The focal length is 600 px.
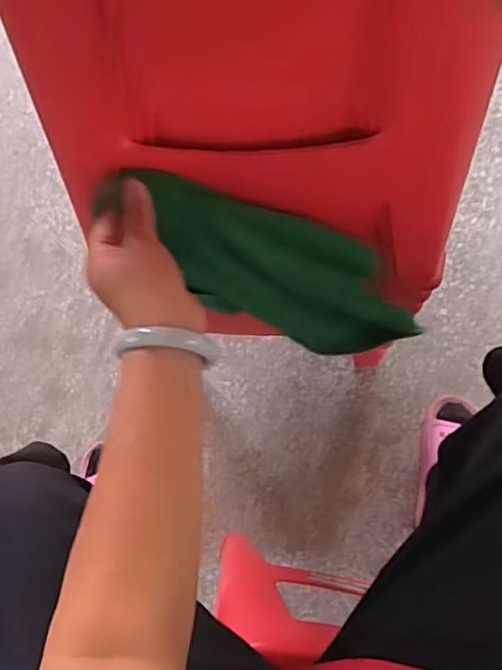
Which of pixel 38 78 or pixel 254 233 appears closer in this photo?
pixel 38 78

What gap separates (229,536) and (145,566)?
654 millimetres

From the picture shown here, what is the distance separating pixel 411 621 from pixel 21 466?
1.312ft

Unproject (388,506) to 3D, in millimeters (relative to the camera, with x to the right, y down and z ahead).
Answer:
(231, 290, 991)

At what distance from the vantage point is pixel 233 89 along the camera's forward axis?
0.41 meters

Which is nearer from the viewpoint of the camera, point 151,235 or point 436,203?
point 151,235

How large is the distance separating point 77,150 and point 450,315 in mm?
763

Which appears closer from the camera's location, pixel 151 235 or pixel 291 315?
pixel 151 235

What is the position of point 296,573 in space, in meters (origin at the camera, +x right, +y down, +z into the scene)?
(0.064, 0.330, 0.792)

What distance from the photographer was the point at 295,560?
3.186 ft

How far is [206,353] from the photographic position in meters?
0.43

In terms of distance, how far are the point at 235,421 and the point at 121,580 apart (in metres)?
0.70

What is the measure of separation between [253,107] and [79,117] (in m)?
0.12

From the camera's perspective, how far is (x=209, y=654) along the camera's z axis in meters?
0.46

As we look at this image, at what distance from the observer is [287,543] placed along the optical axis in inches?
38.55

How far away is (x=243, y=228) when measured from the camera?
507 mm

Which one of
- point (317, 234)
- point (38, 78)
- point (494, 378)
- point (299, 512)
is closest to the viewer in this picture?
point (38, 78)

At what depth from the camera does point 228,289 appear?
53.2 cm

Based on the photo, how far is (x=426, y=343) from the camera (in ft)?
3.44

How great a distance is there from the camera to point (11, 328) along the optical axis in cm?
109.7

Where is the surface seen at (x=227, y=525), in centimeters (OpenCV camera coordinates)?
(-4.1, 32.7, 98.4)

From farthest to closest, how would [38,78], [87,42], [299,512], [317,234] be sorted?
[299,512], [317,234], [38,78], [87,42]

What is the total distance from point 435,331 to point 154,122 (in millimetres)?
741
